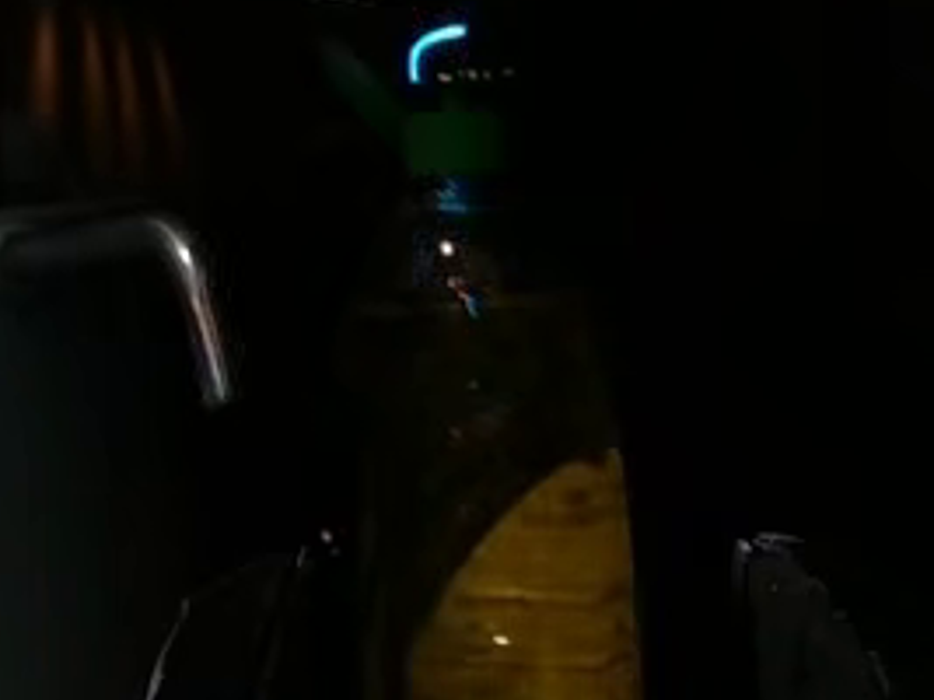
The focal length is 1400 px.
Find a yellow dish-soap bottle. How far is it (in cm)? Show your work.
Position in the image: (494, 530)
Endpoints: (363, 575), (632, 559)
Span in the image = √((632 − 363)² + (575 − 559)²) = 269 px
Real span ≈ 8.0 cm
Distance from the camera = focal length × real span ÷ span in the image = 1400 × 8.0 ÷ 269 = 41.6 cm
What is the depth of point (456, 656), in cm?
41.2
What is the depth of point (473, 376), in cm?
38.6
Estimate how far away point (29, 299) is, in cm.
35.6
